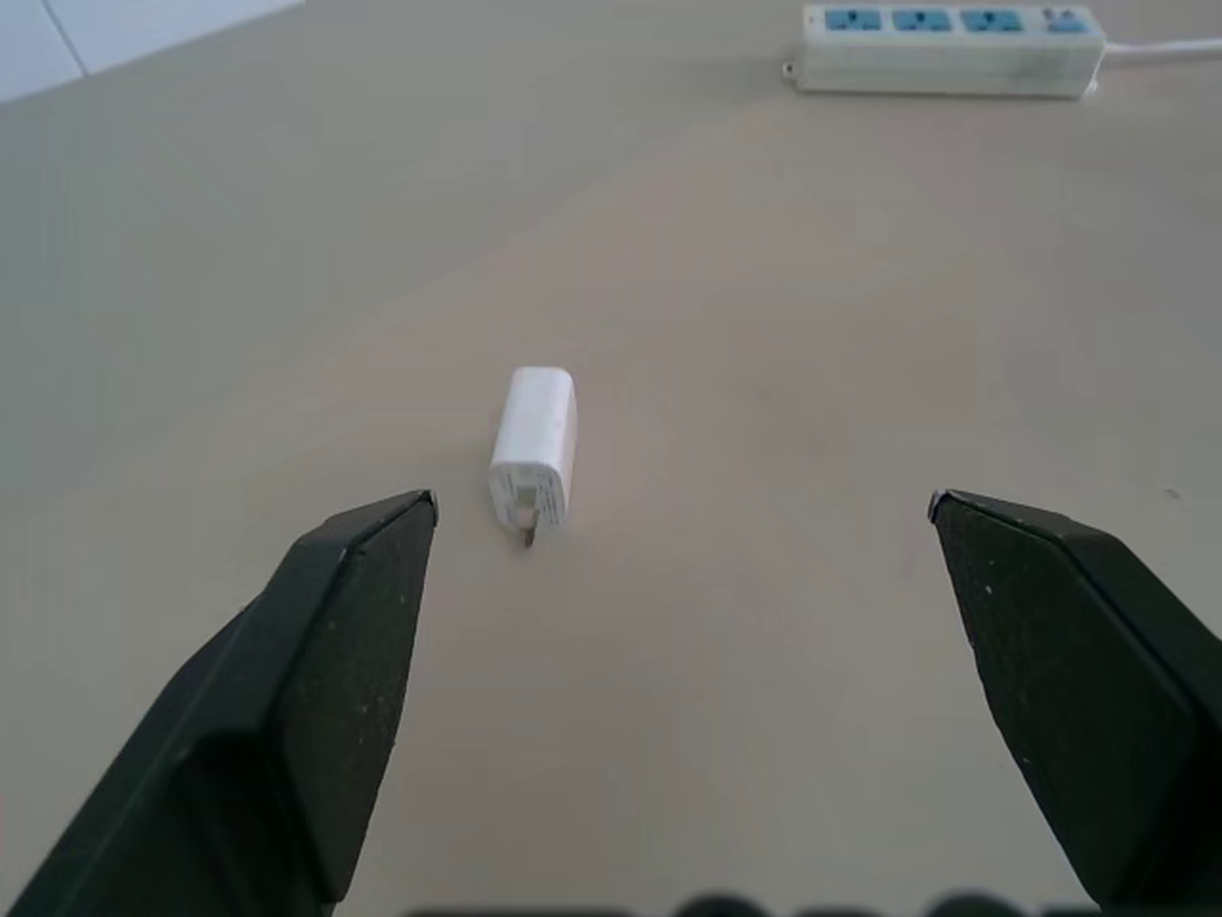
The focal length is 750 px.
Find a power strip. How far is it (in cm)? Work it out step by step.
Position in the image: (860, 48)
Edge pixels: (803, 49), (1104, 51)
Size in the image = √((1104 - 803)² + (51 - 49)²) = 301 px
Actual size ≈ 16.5 cm
Depth = focal length · actual size / size in the image = 750 · 16.5 / 301 = 41.1 cm
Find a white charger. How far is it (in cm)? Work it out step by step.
Position in the image: (537, 440)
Edge pixels: (524, 541), (541, 368)
Size in the image = √((541 - 524)² + (541 - 368)²) = 174 px
Actual size ≈ 5.7 cm
Depth = focal length · actual size / size in the image = 750 · 5.7 / 174 = 24.6 cm
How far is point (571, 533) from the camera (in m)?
0.238
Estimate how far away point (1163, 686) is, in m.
0.060
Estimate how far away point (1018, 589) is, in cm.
8.1
